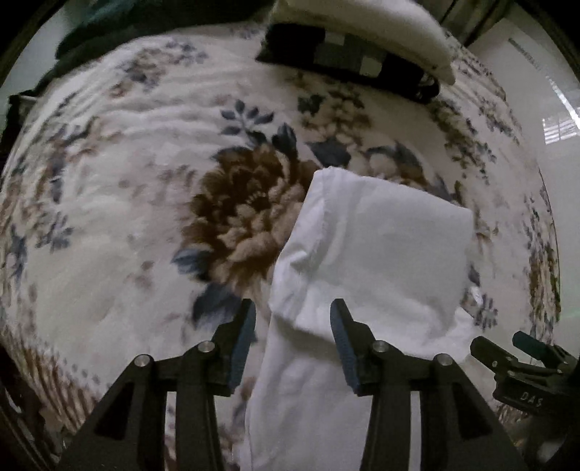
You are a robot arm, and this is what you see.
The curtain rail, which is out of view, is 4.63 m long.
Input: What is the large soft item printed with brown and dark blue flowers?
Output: It is a floral blanket or bed cover.
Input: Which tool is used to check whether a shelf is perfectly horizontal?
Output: A spirit level
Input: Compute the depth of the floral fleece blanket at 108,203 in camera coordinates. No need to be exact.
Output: 191 millimeters
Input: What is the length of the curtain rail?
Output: The curtain rail is 4.63 m long.
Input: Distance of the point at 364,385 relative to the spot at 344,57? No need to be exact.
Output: 387 millimeters
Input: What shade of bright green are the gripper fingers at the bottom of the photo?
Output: The gripper fingers are black, not bright green.
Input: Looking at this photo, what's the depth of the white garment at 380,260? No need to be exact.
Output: 187 millimeters
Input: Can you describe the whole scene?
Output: A white piece of fabric lies partly folded on a floral-patterned blanket or bed cover. Black gripper fingers reach in from the bottom and right edges, and a dark item with a pale one on top of it sits at the top.
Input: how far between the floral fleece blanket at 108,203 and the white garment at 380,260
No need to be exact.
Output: 300 millimeters
